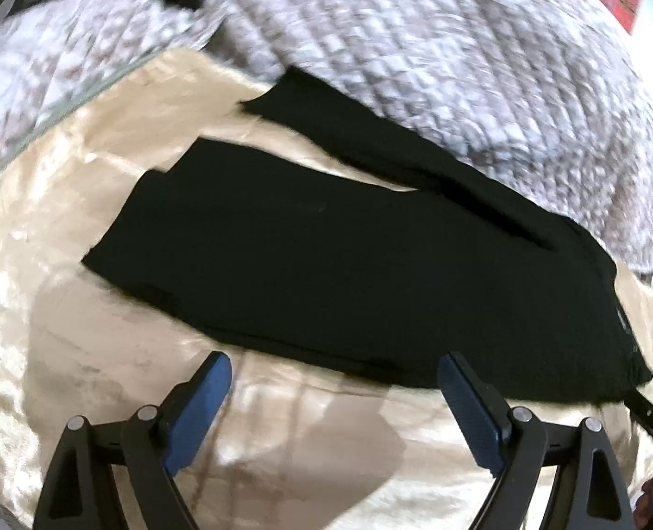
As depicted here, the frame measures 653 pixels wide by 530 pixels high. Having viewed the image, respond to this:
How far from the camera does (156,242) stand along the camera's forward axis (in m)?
0.131

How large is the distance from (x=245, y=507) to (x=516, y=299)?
8.75 inches

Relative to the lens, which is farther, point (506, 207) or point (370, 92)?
point (370, 92)

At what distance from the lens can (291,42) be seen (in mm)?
304

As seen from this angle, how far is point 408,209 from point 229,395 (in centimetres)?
19.5

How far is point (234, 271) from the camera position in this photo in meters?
0.141

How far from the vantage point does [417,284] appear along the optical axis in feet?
0.565

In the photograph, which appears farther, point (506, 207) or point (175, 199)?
point (506, 207)

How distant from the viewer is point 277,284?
0.145 m

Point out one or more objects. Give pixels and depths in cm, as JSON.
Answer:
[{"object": "quilted grey-and-white blanket", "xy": [430, 49], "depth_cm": 30.4}, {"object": "beige satin sheet", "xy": [105, 372], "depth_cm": 8.6}]

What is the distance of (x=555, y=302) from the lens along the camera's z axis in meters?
0.206

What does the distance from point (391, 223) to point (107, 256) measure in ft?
0.623

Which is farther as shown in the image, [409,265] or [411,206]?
[411,206]

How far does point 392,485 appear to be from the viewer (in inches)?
3.65

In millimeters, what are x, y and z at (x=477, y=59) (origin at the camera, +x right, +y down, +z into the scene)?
(225, -314, 303)

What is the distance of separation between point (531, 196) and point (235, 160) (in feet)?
1.641

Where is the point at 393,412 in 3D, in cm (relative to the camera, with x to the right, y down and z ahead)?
(3.1, 6.9, 11.9)

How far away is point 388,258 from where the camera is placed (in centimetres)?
18.3
